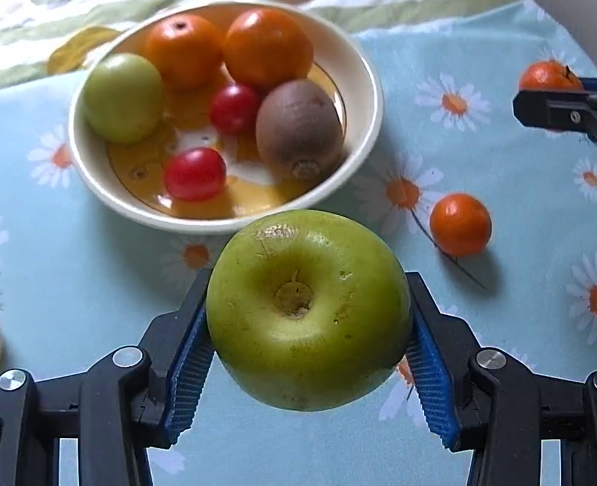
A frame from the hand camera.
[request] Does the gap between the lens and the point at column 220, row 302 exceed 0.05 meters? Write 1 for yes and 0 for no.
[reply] 1
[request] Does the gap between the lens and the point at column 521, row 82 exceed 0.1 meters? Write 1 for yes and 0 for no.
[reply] 1
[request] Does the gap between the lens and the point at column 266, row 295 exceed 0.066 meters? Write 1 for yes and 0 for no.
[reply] 1
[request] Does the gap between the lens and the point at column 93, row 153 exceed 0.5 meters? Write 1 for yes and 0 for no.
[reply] 0
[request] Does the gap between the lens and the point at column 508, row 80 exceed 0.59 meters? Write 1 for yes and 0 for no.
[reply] 0
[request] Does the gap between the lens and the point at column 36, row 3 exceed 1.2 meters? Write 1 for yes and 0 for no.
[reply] 0
